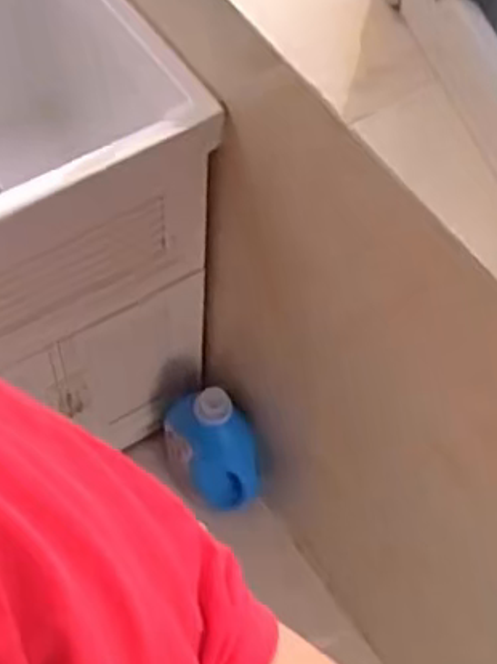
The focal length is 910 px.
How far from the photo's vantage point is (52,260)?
0.988 metres

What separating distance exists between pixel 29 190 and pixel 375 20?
1.302ft

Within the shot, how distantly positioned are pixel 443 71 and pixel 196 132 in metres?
0.273

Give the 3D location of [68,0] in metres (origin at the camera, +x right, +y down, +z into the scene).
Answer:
(-0.235, -0.427, 1.184)

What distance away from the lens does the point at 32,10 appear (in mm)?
1151

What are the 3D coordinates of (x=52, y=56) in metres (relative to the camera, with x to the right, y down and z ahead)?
(-0.255, -0.353, 1.175)

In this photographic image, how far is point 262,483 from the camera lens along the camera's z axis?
1.454 metres

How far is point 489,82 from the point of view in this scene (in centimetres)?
83.9

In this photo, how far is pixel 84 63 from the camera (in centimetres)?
118.8

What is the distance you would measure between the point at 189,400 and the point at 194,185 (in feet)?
1.259

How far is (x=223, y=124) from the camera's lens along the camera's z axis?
3.406ft

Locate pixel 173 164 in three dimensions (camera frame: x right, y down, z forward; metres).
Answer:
(-0.085, -0.187, 1.025)

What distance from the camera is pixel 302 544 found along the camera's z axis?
132.2cm

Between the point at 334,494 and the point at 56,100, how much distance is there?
64.3cm

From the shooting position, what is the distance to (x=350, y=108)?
86.0cm

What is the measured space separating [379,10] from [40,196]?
39.4 centimetres

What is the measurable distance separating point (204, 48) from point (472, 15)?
367 mm

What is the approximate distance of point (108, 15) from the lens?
1186 mm
